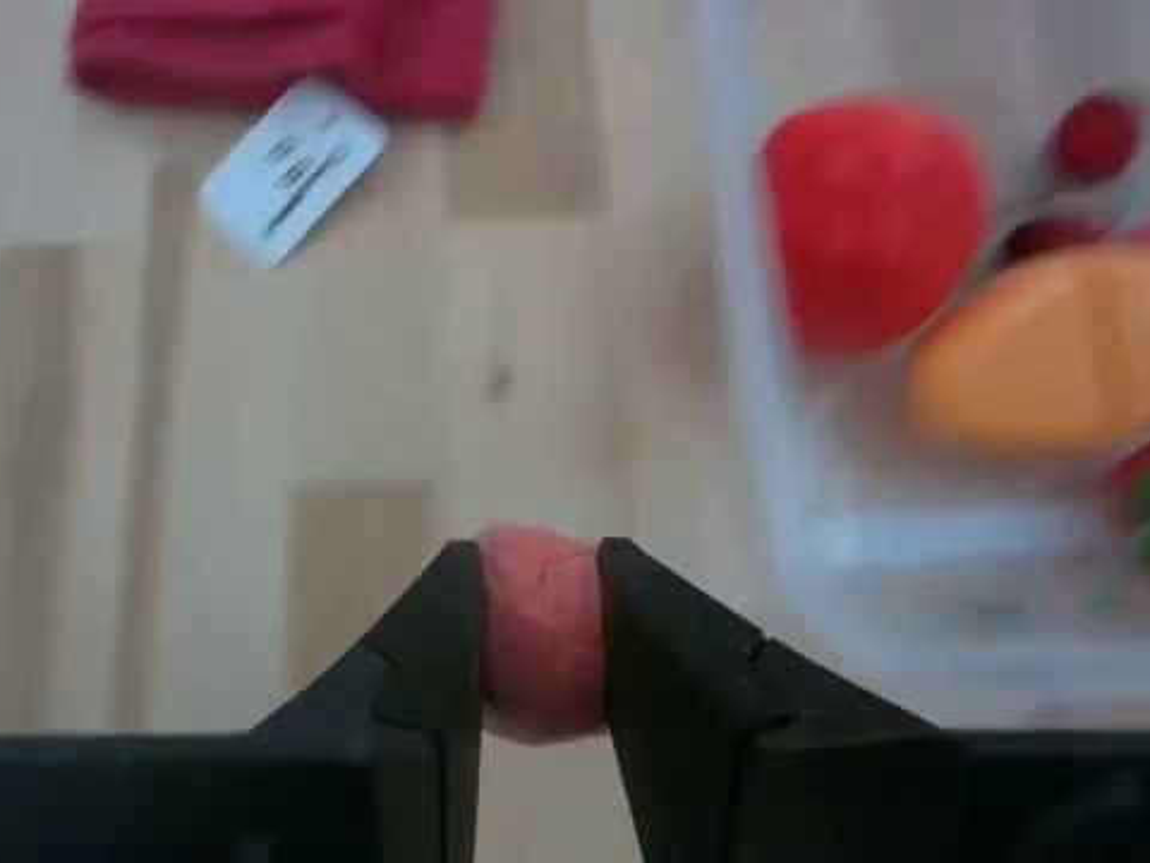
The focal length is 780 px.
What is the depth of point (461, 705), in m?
0.076
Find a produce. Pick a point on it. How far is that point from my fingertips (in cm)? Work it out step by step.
Where the fingertips would meet: at (538, 567), depth ≈ 10.9 cm
Produce: at (1086, 344), depth ≈ 16.6 cm
Ahead = object depth - fingertip depth = 16.6 - 10.9 = 5.7 cm
Right of the fingertips ≈ 12.4 cm
Down from the fingertips ≈ -3.8 cm
Distance = √(ahead² + right² + down²) = √(5.7² + 12.4² + (-3.8)²) = 14.2 cm
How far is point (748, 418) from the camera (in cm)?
20.5
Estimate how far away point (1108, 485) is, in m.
0.196
